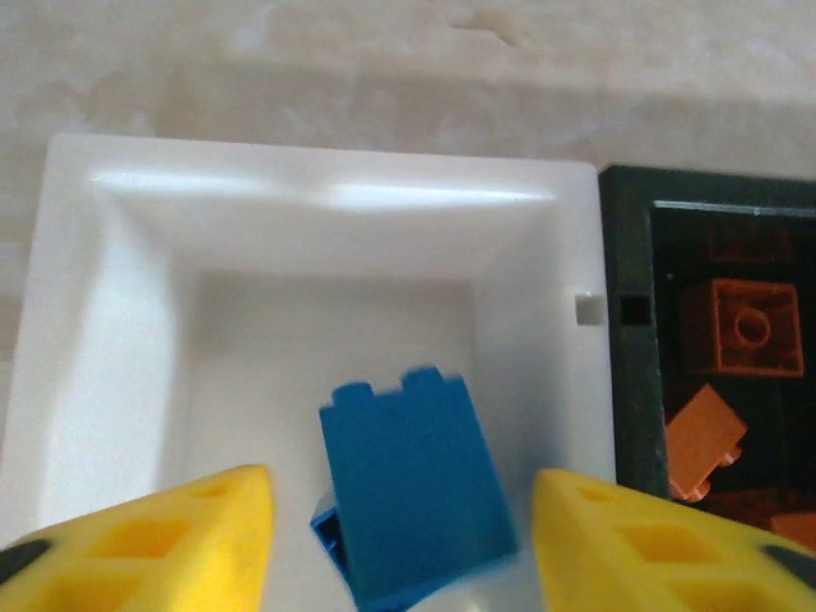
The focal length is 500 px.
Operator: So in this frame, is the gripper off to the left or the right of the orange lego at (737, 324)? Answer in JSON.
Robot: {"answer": "left"}
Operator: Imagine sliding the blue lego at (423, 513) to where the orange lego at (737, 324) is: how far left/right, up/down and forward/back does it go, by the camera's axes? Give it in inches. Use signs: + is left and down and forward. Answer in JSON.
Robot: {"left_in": -4.4, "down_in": -1.4, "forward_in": 2.8}
